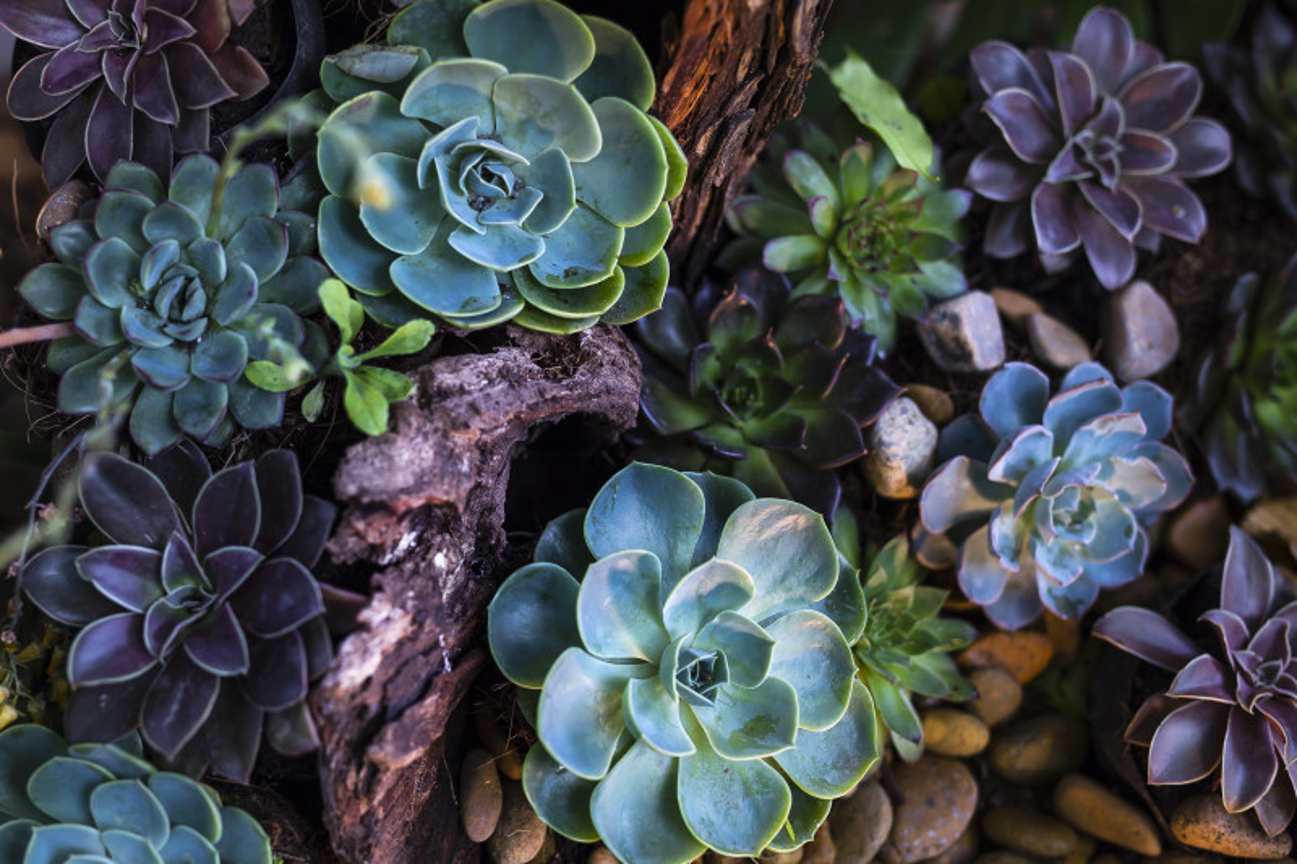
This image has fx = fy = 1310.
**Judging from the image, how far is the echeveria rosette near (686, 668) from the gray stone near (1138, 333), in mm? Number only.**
232

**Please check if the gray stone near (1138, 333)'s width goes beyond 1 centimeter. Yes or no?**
Yes.

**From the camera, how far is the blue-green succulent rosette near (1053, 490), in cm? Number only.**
42.6

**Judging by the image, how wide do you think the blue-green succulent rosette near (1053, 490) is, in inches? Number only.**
3.1

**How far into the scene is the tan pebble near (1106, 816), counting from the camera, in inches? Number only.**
17.5

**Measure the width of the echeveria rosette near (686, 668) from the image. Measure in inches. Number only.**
4.4

